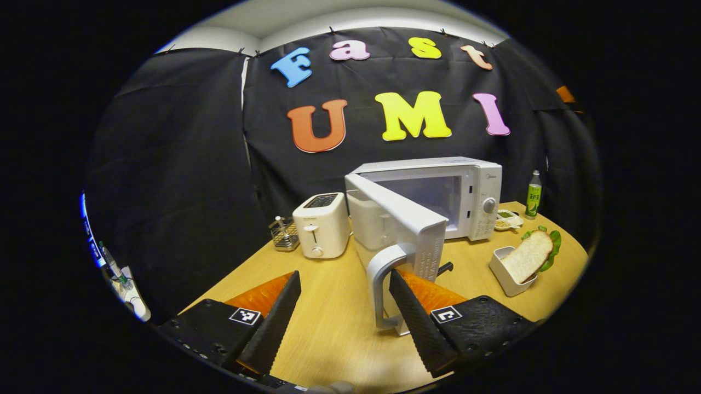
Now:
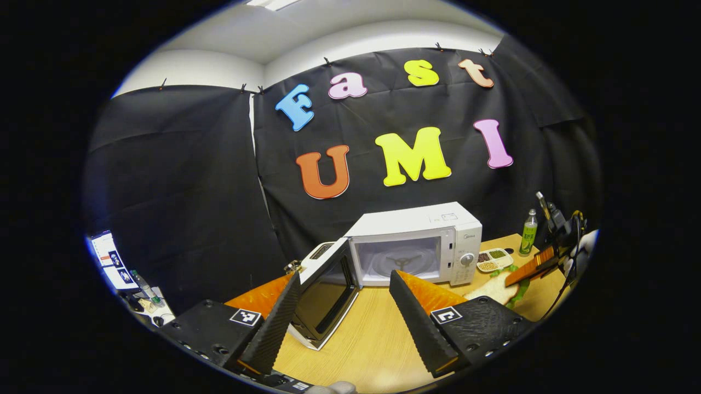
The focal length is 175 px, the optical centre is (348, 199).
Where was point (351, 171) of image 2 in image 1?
[348, 123]
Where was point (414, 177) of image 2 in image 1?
[414, 134]
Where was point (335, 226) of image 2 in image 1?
[325, 182]
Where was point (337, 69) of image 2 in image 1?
[341, 37]
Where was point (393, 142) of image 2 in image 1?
[393, 100]
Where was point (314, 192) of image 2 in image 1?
[304, 145]
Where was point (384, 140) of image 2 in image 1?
[384, 97]
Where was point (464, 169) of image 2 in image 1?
[463, 132]
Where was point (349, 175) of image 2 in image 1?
[345, 128]
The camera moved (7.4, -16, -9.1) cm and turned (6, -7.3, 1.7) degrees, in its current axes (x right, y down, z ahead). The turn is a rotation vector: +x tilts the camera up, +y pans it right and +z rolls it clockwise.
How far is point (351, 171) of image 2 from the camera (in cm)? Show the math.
In image 1: (348, 123)
Lens distortion: too large to triangulate
Estimated depth: about 92.2 cm
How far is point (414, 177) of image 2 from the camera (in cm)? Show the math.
In image 1: (414, 134)
Lens distortion: too large to triangulate
Estimated depth: about 84.7 cm
